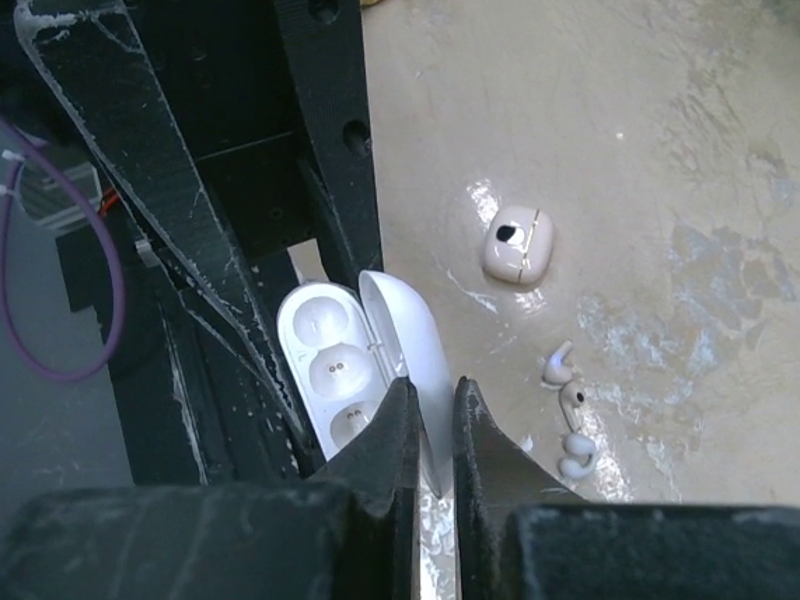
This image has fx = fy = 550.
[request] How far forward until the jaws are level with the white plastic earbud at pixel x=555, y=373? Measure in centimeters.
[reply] It's 12 cm.
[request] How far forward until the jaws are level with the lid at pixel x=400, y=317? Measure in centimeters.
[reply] It's 1 cm.
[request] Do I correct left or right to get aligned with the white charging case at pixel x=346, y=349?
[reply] Left, as far as I can tell.
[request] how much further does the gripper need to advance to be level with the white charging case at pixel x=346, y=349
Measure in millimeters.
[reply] About 9 mm.
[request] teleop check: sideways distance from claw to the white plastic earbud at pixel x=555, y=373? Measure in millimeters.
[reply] 73 mm to the right or so.
